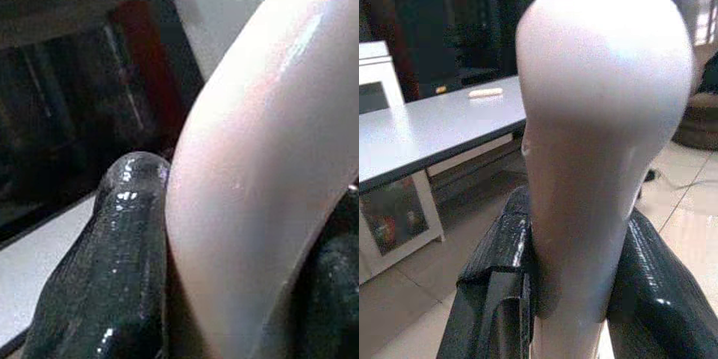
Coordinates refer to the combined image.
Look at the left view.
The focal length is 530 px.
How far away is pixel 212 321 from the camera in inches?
2.71

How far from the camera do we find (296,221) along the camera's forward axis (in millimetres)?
63

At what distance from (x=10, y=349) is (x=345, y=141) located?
83.1 centimetres

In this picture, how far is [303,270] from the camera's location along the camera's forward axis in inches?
2.66

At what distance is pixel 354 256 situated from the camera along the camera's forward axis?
6.4cm

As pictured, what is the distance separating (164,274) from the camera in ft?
0.21

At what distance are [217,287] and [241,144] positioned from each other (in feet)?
0.06

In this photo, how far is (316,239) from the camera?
0.07 m

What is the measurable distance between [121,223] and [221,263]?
0.01m

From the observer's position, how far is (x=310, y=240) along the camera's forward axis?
0.214ft

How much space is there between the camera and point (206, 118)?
6.6 centimetres

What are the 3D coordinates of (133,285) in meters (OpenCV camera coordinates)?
(-0.005, 0.012, 0.060)

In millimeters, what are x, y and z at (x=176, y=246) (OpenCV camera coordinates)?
(0, 8, 69)

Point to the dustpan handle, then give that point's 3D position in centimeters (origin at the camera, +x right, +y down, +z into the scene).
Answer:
(338, 84), at (1.8, -1.1, 5.9)
